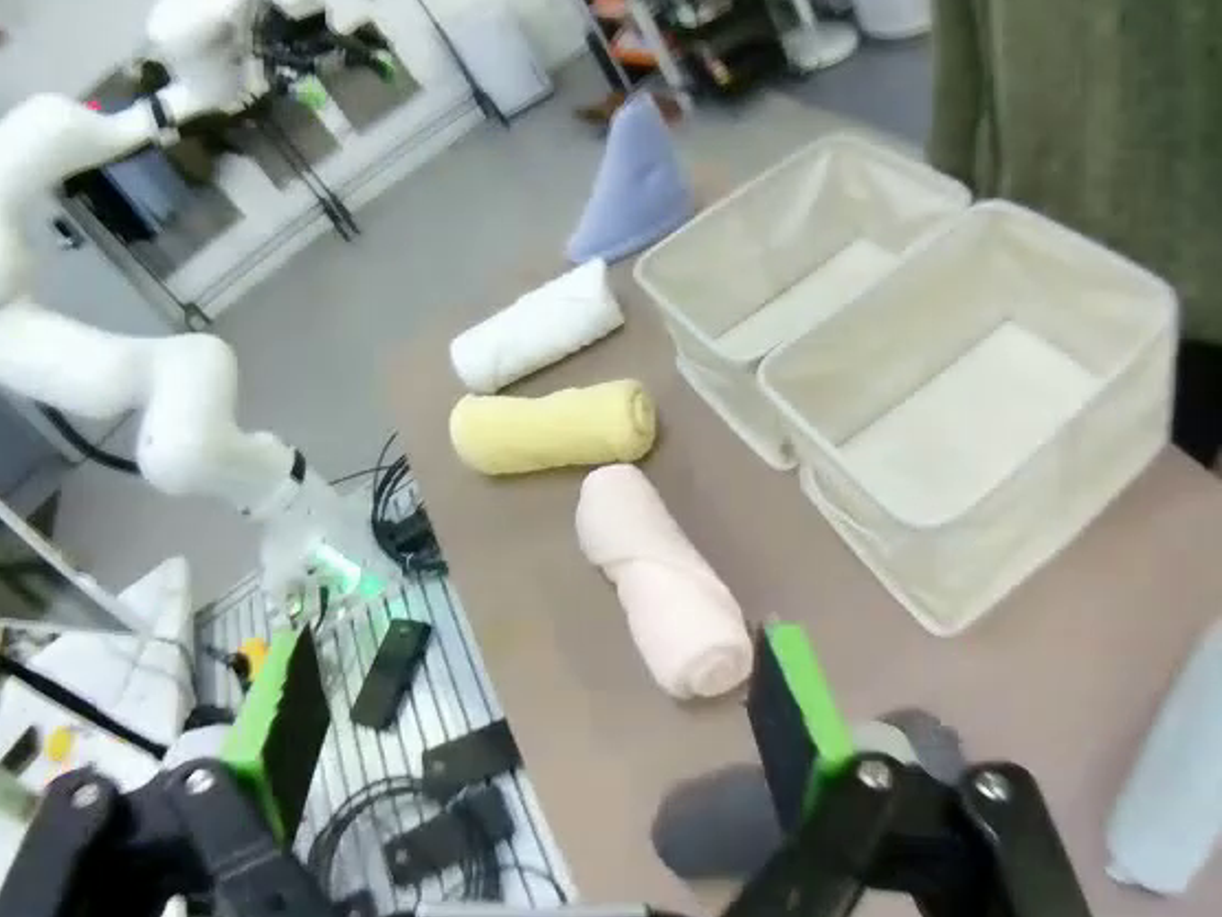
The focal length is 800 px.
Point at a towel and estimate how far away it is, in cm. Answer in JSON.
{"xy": [565, 315], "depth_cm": 93.3}
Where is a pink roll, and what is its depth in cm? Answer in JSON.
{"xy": [682, 612], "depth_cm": 56.9}
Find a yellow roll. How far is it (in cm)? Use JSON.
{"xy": [579, 425], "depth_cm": 78.4}
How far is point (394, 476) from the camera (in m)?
1.180
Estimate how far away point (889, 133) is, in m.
2.433
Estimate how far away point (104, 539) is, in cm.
336.7
